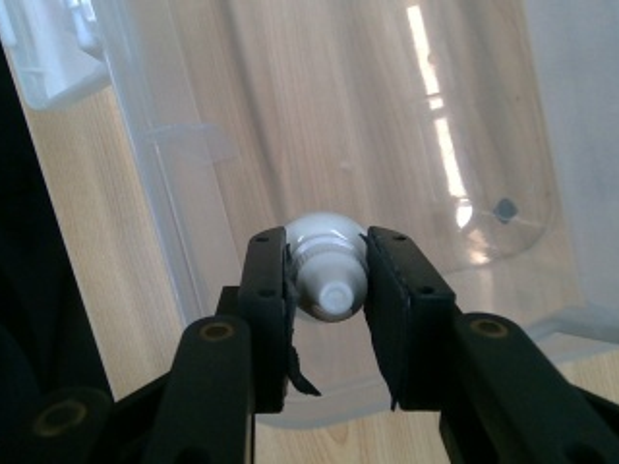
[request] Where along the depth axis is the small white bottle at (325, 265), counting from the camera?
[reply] Approx. 0.095 m.
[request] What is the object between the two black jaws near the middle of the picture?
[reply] A small white bottle
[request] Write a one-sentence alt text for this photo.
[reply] A black gripper holds a small white bottle above a clear plastic bin on a wooden surface.
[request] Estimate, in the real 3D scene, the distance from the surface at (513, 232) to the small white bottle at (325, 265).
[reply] Approx. 0.179 m.
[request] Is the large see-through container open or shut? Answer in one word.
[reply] Open
